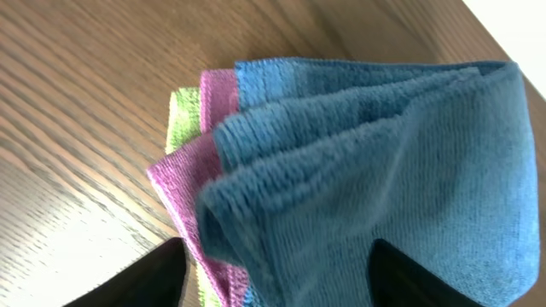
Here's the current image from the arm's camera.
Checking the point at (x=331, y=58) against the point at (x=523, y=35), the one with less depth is the point at (x=331, y=58).
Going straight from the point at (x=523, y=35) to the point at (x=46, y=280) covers 478 mm.
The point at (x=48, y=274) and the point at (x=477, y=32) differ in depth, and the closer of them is the point at (x=48, y=274).
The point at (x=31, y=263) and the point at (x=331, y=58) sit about 274 mm from each other.
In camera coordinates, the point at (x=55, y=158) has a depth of 191 mm.
